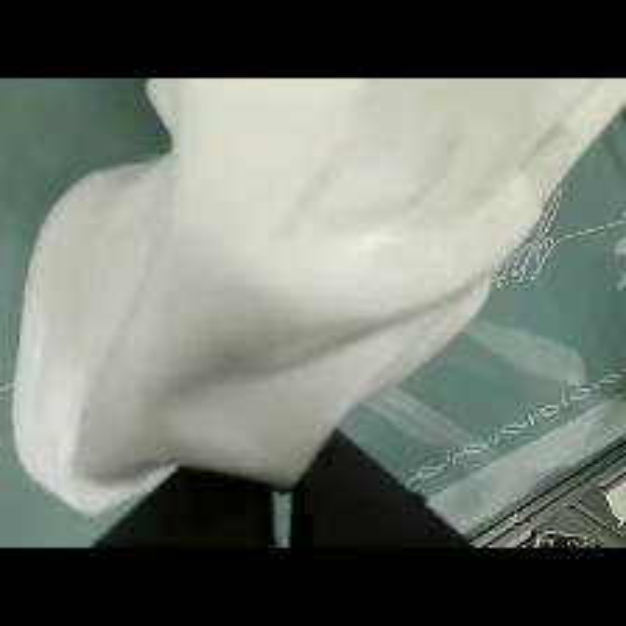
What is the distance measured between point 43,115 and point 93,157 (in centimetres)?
1.6

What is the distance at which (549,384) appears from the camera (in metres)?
0.384

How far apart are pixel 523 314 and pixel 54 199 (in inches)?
9.53

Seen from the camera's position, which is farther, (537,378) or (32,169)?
(537,378)

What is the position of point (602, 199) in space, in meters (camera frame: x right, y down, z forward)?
(0.156, -0.063, 0.338)

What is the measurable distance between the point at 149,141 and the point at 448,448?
0.754 feet

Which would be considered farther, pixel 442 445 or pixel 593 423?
pixel 593 423

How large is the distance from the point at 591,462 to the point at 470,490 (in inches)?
5.82

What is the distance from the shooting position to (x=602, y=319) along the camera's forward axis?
1.280ft

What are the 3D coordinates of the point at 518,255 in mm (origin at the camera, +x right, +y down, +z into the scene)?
(105, -31, 310)

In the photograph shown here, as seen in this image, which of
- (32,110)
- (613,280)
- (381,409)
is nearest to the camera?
(32,110)

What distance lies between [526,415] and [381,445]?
0.120m

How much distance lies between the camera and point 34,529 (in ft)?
0.692

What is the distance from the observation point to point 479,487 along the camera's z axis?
1.251ft

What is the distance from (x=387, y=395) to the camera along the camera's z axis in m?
0.294

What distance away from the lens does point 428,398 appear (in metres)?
0.314

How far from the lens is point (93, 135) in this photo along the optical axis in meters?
0.173

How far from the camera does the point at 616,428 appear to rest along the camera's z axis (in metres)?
0.479

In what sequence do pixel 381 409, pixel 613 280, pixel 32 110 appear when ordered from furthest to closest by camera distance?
pixel 613 280
pixel 381 409
pixel 32 110

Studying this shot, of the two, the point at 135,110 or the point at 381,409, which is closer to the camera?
the point at 135,110

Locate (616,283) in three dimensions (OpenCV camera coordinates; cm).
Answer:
(18.5, -2.3, 38.3)

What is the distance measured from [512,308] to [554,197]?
56mm

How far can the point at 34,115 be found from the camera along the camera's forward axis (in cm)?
16.2
